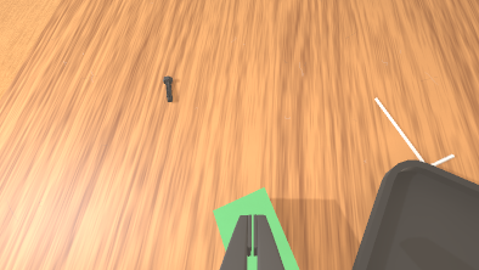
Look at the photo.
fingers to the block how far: 1.7 in.
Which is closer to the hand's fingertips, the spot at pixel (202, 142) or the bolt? The spot at pixel (202, 142).
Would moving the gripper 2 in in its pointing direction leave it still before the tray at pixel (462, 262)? No.
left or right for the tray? Right.
